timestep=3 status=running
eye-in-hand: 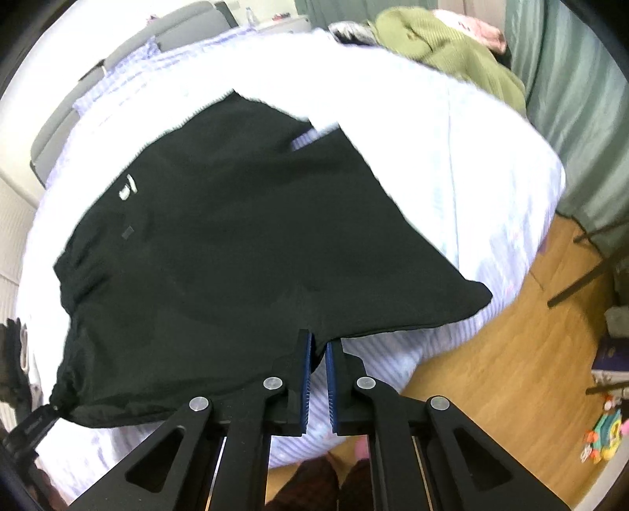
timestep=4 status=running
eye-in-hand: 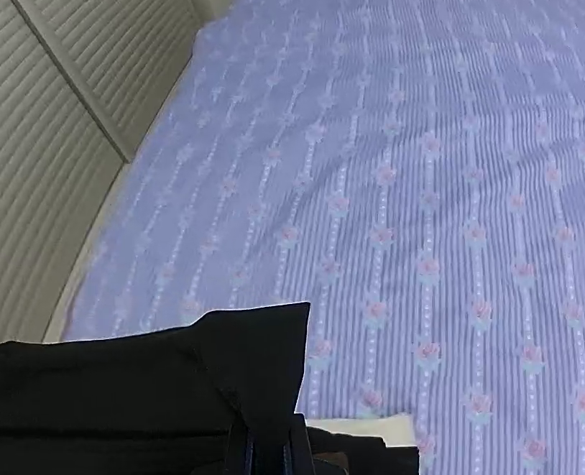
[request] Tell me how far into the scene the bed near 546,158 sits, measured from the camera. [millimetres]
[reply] 454 mm
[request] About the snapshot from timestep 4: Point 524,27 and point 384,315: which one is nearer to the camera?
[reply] point 384,315
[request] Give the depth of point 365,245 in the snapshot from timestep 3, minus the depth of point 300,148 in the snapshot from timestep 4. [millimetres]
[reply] -354 mm
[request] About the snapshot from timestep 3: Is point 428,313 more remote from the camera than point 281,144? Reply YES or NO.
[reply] NO
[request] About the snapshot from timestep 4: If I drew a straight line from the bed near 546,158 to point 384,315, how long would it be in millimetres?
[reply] 279 mm
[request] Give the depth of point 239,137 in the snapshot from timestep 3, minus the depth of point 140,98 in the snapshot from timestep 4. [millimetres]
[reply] -1212 mm
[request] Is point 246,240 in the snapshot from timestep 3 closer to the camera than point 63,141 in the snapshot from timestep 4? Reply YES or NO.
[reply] YES
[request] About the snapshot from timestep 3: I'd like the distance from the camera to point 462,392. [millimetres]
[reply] 592 mm
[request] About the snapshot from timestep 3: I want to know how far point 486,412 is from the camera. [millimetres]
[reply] 552 mm
